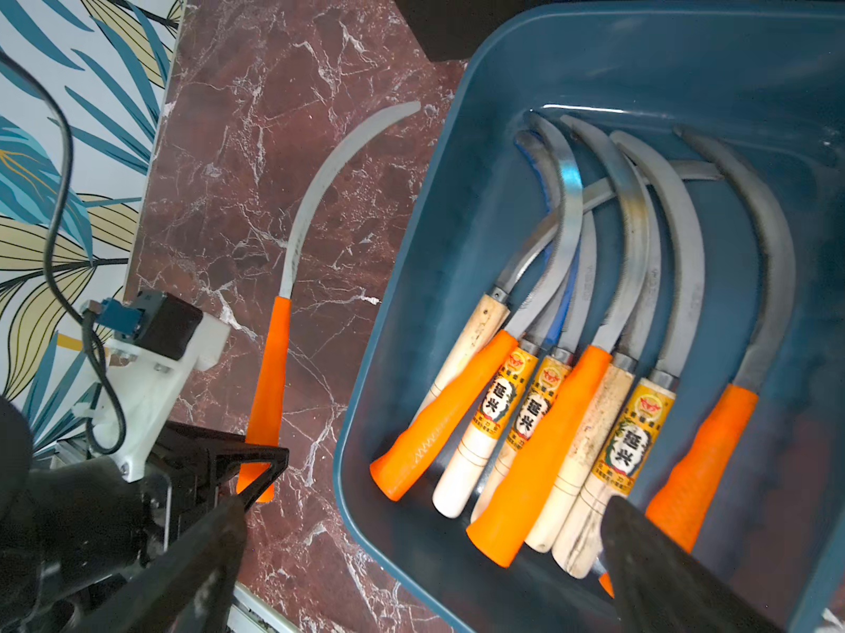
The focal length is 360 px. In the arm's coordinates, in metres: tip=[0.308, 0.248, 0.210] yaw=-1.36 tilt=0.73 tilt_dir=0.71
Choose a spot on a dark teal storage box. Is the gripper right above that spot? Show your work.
Dark teal storage box: pixel (811, 82)
Where the gripper would land: (518, 430)
Gap right in the image: about 0.166 m
Gap up in the image: about 0.183 m
Image right, in the arm's axes = (cos(yaw), sin(yaw)) = (cos(-1.36), sin(-1.36)) = (0.209, -0.978)
Image up, in the arm's axes = (-sin(yaw), cos(yaw)) = (0.978, 0.209)
Move = gap right * image right + gap up * image up = 0.166 * (0.209, -0.978) + 0.183 * (0.978, 0.209) = (0.214, -0.124) m
New position = tip + move = (0.308, 0.248) + (0.214, -0.124) = (0.522, 0.124) m
Length of the move = sqrt(0.214^2 + (-0.124)^2) = 0.247 m
Lined up (within 0.02 m)? 0.247 >= 0.02, so no
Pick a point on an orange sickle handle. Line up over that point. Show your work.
Orange sickle handle: pixel (395, 471)
Where the gripper would land: (518, 430)
Gap right in the image: about -0.089 m
Gap up in the image: about -0.031 m
Image right, in the arm's axes = (cos(yaw), sin(yaw)) = (cos(-1.36), sin(-1.36)) = (0.209, -0.978)
Image up, in the arm's axes = (-sin(yaw), cos(yaw)) = (0.978, 0.209)
Move = gap right * image right + gap up * image up = -0.089 * (0.209, -0.978) + (-0.031) * (0.978, 0.209) = (-0.049, 0.081) m
New position = tip + move = (0.308, 0.248) + (-0.049, 0.081) = (0.259, 0.329) m
Length of the move = sqrt((-0.049)^2 + 0.081^2) = 0.095 m
Lined up before the move (within 0.02 m)? 0.095 >= 0.02, so no
